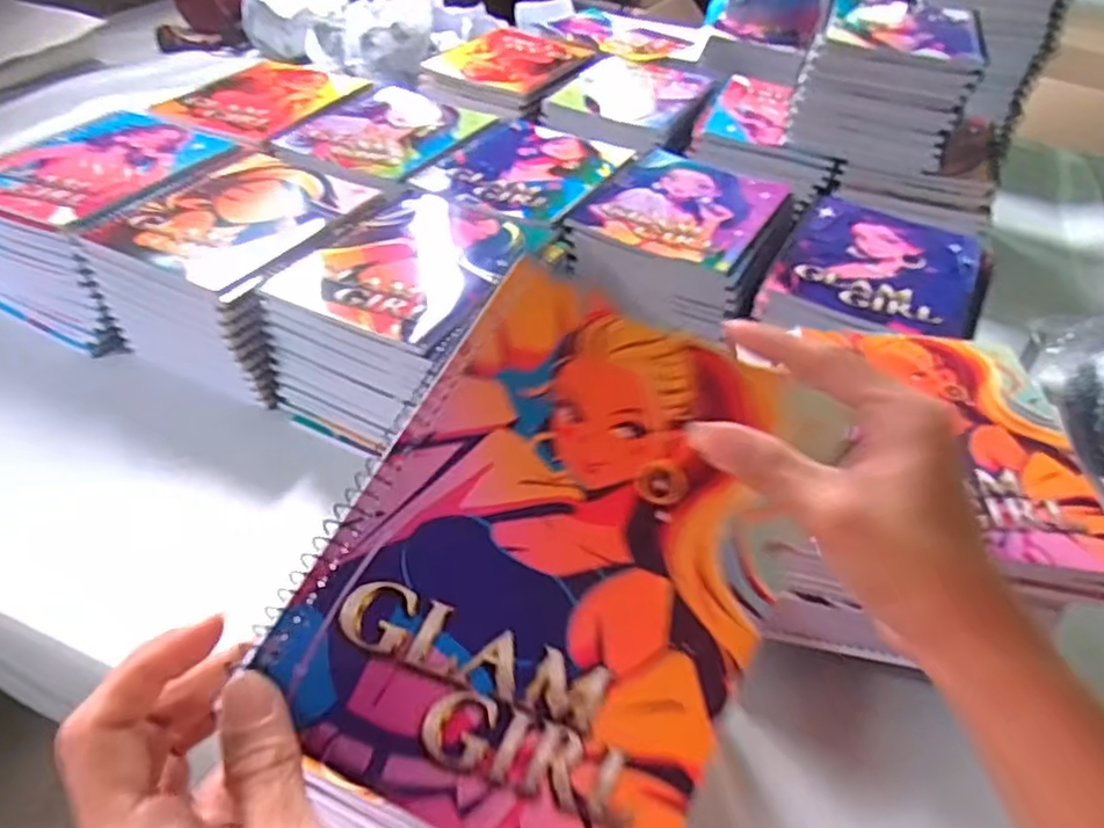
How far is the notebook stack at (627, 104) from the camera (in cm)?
92.7
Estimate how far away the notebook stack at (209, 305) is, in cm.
66.3
